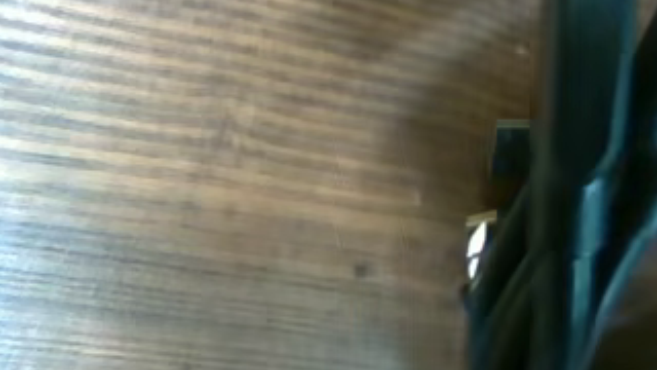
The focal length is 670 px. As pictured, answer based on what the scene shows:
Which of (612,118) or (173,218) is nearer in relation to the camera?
(612,118)

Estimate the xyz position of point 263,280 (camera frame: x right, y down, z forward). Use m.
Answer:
(-0.012, 0.018, 0.127)

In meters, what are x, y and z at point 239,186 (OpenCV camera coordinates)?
(-0.016, 0.000, 0.121)

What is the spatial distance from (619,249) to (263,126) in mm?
63

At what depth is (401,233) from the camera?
0.129 metres

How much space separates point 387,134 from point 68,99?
0.055m

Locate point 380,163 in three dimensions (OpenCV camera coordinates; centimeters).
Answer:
(1.0, -0.4, 12.4)

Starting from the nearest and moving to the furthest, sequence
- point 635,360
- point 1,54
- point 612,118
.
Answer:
point 612,118 < point 1,54 < point 635,360

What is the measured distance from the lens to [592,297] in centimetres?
8.1

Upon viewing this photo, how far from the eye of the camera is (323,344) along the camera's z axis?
0.133 metres

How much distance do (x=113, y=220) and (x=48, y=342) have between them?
0.027 meters

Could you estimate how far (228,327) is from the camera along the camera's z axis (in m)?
0.128

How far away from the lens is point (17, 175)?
113 mm

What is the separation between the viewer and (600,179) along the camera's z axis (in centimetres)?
7.3

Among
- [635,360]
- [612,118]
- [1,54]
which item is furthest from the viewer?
[635,360]

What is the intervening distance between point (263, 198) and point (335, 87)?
0.078 ft

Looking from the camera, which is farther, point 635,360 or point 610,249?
point 635,360

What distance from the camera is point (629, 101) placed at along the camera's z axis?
0.071 meters

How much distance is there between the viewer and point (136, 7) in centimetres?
10.9

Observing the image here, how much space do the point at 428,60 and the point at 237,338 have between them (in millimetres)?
64

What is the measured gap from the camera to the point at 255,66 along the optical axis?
0.377ft

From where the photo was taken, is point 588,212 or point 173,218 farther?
point 173,218

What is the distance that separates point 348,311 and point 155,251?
3.9cm
